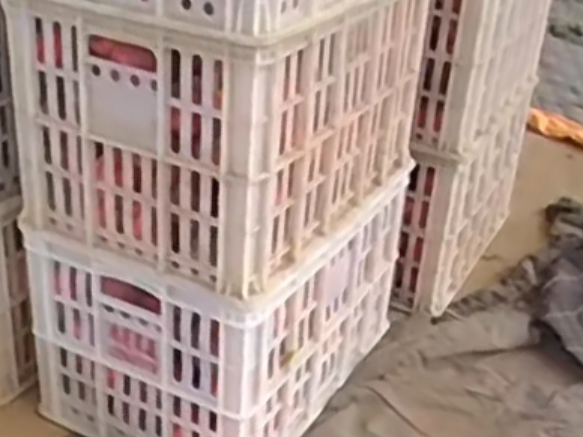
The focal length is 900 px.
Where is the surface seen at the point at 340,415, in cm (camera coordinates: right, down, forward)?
(6.8, 27.6, 125.8)

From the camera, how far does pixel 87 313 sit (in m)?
1.118

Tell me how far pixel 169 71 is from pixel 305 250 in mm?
295

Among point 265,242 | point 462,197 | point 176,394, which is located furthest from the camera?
point 462,197

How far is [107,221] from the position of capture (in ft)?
3.416

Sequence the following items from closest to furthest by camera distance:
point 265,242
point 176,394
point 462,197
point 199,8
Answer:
point 199,8, point 265,242, point 176,394, point 462,197

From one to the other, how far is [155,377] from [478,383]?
1.699 feet

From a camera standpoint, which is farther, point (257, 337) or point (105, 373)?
point (105, 373)

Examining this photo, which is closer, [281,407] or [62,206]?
[62,206]

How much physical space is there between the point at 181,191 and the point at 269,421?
358 mm

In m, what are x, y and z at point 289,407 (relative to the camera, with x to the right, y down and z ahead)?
(-0.003, 0.252, 1.192)

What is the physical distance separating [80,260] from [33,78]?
225mm

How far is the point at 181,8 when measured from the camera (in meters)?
0.872

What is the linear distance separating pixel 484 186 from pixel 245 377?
67.4cm

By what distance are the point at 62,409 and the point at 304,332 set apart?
0.356 m

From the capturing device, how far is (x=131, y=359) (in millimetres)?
1114

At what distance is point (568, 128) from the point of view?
2.225 metres

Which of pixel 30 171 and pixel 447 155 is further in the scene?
pixel 447 155

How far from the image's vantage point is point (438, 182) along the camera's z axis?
139.3 centimetres

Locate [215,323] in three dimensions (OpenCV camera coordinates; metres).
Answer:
(-0.086, 0.119, 1.018)

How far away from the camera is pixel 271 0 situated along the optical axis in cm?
85.8

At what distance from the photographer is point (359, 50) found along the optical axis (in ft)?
3.482

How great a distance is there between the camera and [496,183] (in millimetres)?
1604
